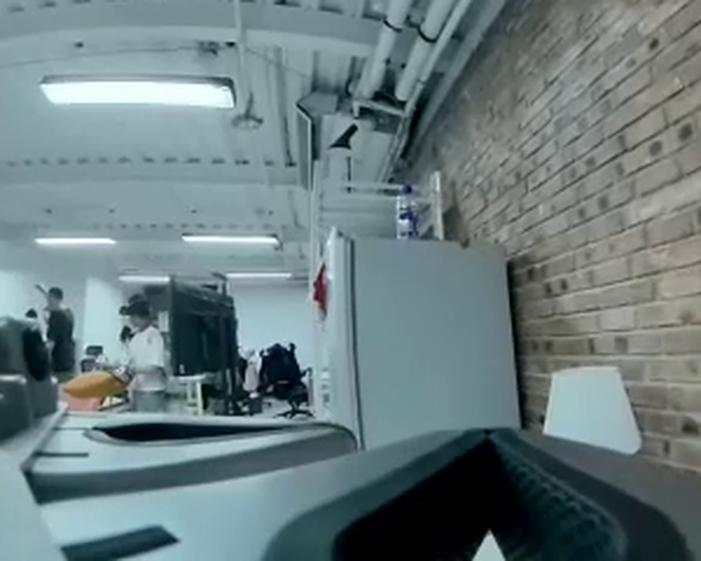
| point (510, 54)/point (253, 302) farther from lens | Point (253, 302) |
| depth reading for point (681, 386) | 0.47 metres |
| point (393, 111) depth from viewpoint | 1.94 metres |
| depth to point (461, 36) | 1.57 metres |
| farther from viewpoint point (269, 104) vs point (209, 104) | Point (269, 104) |
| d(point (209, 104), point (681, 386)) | 2.38 metres |
